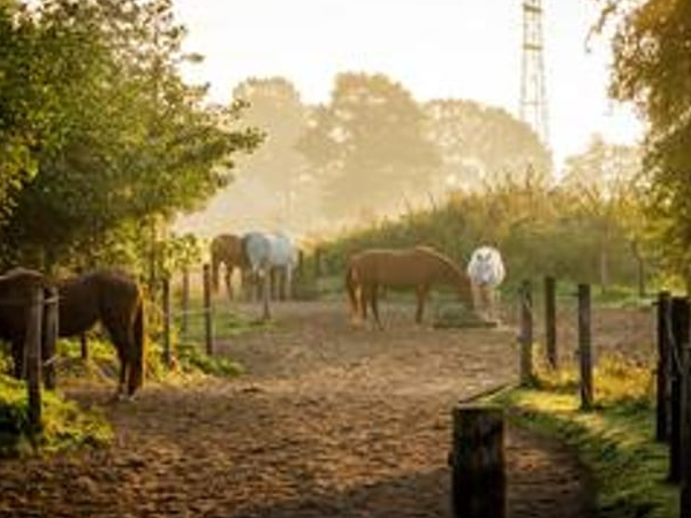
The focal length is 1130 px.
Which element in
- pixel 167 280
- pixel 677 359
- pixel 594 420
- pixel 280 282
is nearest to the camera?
pixel 677 359

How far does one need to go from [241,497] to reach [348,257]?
32.5m

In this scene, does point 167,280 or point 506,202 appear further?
point 506,202

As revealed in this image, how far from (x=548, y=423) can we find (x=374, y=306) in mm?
15581

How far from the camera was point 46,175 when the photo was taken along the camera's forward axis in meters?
17.6

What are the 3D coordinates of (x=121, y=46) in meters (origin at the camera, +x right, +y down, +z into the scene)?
(-4.70, -4.46, 23.62)

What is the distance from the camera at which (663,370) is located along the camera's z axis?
11.8 m

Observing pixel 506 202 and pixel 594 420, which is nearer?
pixel 594 420

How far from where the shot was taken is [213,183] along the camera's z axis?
2132 cm

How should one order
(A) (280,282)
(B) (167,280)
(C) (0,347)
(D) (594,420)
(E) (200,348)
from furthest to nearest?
(A) (280,282)
(E) (200,348)
(B) (167,280)
(C) (0,347)
(D) (594,420)

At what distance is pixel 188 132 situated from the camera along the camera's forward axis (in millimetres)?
20845

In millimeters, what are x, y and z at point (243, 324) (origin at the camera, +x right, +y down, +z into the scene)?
(-2709, 1729, 29971)

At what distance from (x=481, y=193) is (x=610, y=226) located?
6692 mm

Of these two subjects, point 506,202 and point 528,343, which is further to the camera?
point 506,202

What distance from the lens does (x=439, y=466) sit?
39.1 ft

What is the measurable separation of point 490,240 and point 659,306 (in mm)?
27926

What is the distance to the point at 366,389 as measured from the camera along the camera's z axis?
1850 cm

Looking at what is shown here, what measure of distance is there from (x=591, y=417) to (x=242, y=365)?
32.8 ft

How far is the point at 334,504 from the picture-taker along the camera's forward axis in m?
10.2

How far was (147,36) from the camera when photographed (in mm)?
23306

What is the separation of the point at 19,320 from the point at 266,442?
14.1ft

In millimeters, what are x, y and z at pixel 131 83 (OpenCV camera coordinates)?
(-3742, -3076, 19710)

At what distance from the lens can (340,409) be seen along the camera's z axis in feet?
52.3
